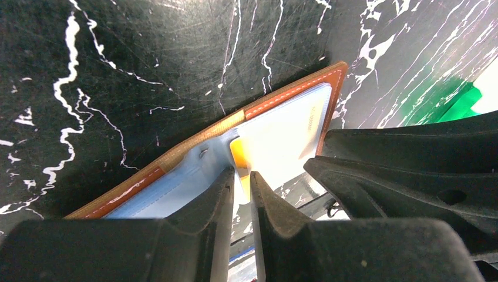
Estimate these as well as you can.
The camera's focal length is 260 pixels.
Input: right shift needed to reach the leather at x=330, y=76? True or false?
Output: true
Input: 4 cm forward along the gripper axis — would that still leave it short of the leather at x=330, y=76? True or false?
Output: false
